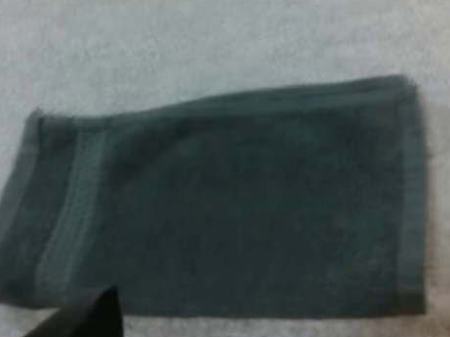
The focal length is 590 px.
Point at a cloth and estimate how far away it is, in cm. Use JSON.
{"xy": [271, 202], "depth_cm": 37.5}
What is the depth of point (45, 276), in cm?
40.5
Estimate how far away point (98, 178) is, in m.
0.419
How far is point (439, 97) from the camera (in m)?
0.365
